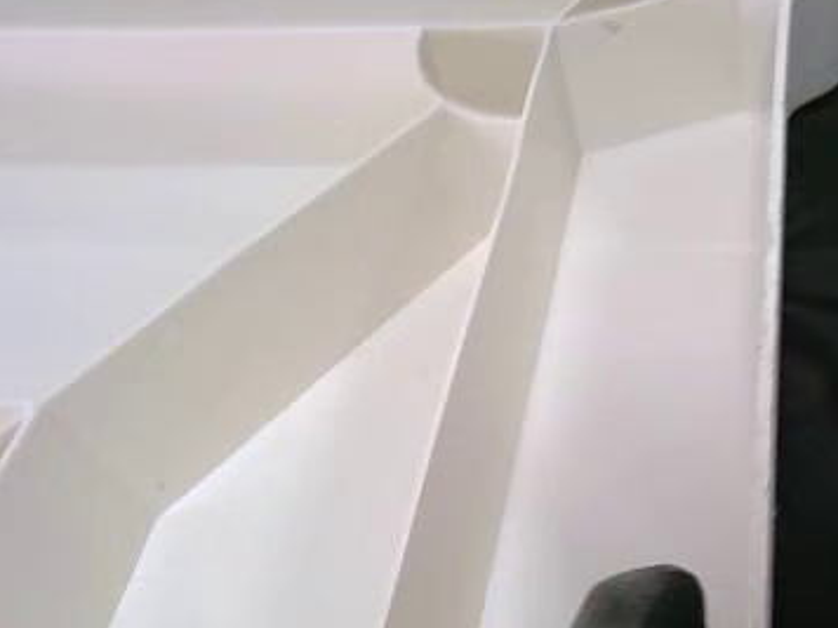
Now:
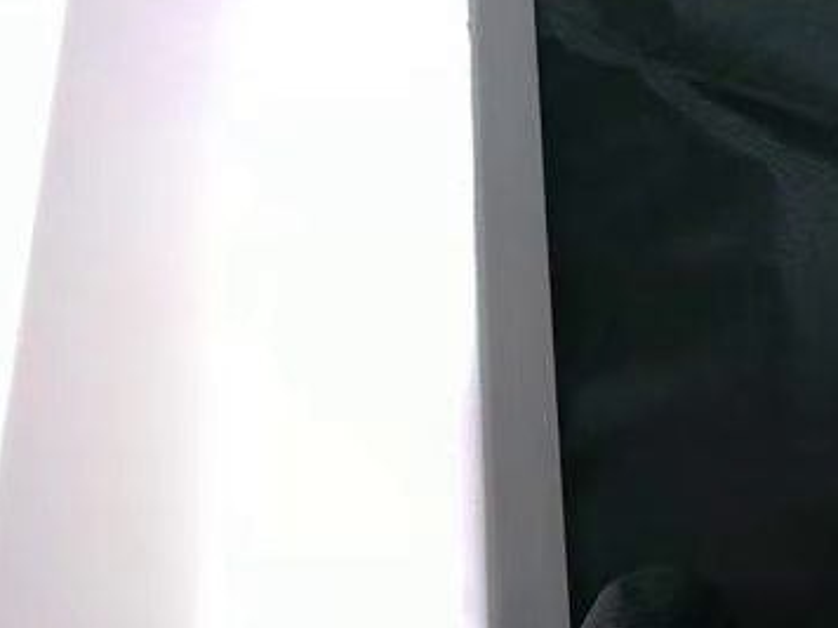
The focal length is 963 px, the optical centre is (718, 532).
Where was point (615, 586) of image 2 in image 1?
on the gripper
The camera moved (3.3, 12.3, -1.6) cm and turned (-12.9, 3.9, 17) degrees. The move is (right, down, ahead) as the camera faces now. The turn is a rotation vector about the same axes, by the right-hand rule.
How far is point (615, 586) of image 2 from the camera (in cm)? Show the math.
In image 1: it moves with the camera, so can't triangulate
Estimated depth: about 9.0 cm
